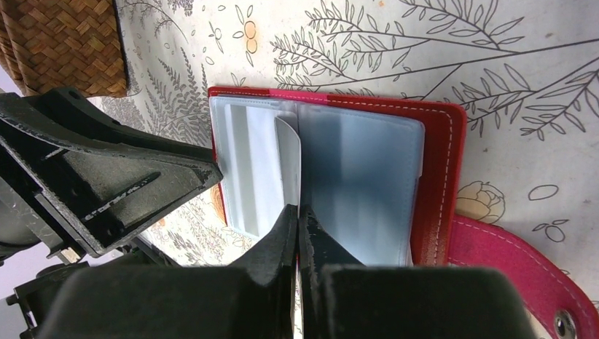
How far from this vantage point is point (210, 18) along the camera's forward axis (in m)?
0.19

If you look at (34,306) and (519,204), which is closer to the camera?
(519,204)

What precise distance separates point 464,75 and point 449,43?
12 millimetres

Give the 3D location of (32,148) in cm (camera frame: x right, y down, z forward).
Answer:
(-14.1, -1.1, 16.6)

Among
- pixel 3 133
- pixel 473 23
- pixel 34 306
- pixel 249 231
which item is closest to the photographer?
pixel 473 23

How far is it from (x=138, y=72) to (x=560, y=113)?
313 mm

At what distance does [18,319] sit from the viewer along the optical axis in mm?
350

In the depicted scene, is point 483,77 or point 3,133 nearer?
point 483,77

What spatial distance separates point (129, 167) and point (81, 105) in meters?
0.07

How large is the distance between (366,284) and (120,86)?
0.35m

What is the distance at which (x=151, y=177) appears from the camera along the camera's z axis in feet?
0.62

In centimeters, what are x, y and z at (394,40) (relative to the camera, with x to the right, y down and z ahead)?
(3.5, -4.8, 11.6)

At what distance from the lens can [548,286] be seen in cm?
10.0

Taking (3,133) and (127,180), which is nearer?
(3,133)

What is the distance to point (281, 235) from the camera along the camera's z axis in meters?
0.10

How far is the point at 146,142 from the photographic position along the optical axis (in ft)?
0.70

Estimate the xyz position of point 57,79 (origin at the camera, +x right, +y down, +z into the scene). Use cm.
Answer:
(-20.9, -7.8, 27.1)

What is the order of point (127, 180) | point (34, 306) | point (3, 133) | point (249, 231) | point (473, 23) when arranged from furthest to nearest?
point (34, 306), point (249, 231), point (127, 180), point (3, 133), point (473, 23)

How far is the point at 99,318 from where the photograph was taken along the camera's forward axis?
0.03 metres

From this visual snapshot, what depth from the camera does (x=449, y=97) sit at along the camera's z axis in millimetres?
108

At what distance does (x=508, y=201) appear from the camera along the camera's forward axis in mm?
104

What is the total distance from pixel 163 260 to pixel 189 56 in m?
0.30

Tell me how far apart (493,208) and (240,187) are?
0.471ft
